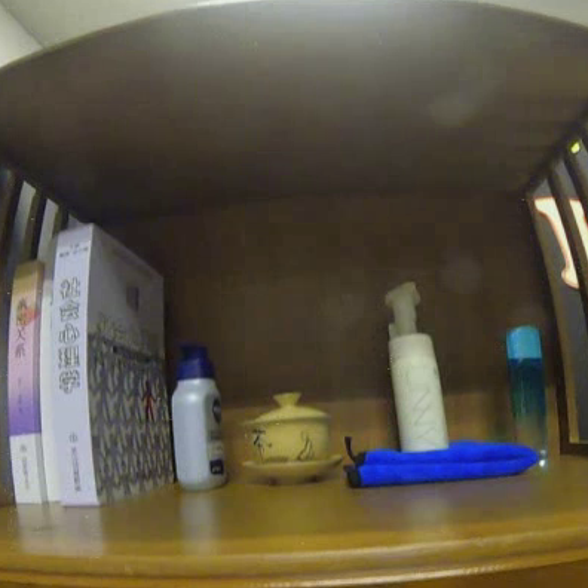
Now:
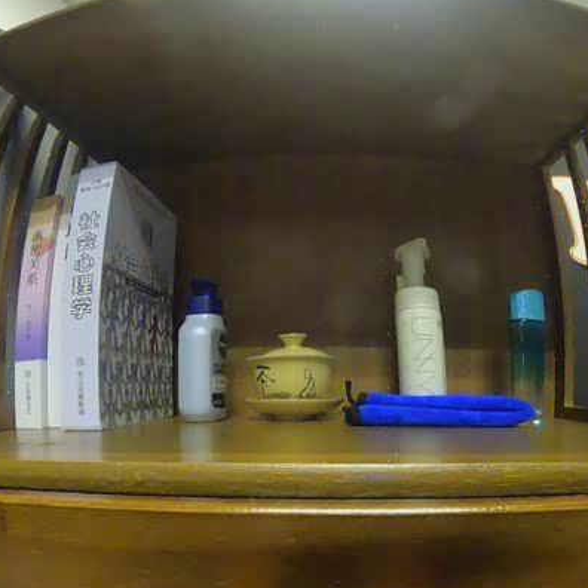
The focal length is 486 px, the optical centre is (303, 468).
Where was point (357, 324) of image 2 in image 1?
[350, 371]
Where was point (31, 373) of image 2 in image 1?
[27, 447]
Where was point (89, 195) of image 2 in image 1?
[68, 260]
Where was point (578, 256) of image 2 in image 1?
[569, 279]
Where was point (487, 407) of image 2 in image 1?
[491, 456]
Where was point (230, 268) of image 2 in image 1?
[220, 324]
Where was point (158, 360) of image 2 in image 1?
[153, 427]
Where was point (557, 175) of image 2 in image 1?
[541, 198]
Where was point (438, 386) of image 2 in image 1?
[439, 437]
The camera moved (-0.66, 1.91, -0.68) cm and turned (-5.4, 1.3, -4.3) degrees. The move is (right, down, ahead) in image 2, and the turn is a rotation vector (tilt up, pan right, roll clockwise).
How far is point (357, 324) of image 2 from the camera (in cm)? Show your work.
Match in image 1: (350, 371)
Lens distortion: too large to triangulate
Estimated depth ≈ 50.7 cm
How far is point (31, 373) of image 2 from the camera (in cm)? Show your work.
Match in image 1: (27, 447)
Lens distortion: too large to triangulate
Estimated depth ≈ 35.2 cm
